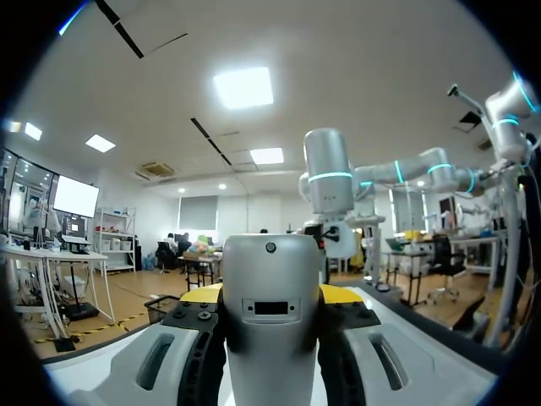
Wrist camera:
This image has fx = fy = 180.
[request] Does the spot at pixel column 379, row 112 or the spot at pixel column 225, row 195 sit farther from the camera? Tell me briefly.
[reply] The spot at pixel column 225, row 195, I'd say.
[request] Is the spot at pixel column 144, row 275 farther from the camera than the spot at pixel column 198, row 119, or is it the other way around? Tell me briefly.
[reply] Farther: the spot at pixel column 144, row 275
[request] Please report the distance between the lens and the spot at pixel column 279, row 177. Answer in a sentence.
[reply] It's roughly 4.42 metres from the lens.
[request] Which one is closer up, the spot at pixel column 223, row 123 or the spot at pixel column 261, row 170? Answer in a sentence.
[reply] The spot at pixel column 223, row 123 is the nearer one.
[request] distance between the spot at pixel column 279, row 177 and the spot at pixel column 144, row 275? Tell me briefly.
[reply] ~4.21 metres
